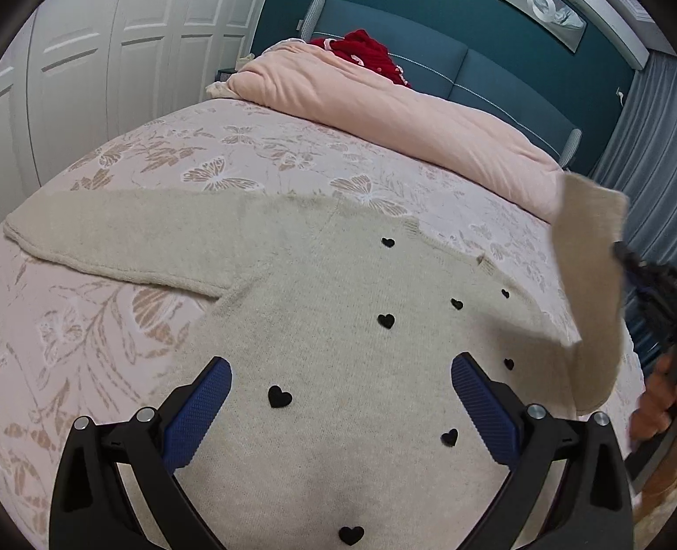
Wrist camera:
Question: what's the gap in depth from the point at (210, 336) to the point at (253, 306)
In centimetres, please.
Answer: 3.3 cm

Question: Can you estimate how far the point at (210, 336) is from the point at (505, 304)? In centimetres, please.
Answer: 42.4 cm

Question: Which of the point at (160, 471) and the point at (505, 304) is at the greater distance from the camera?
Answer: the point at (505, 304)

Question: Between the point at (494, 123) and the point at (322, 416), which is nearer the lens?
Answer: the point at (322, 416)

